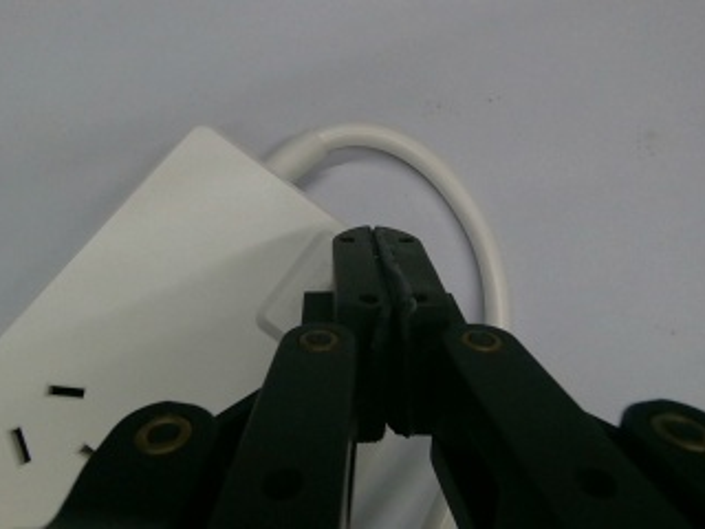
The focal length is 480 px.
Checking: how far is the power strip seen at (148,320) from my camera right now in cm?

Roughly 11.0 cm

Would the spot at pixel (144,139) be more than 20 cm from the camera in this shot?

No

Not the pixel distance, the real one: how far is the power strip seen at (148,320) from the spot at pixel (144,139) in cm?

Roughly 6.3 cm

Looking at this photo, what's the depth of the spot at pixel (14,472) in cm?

Roughly 9.9 cm

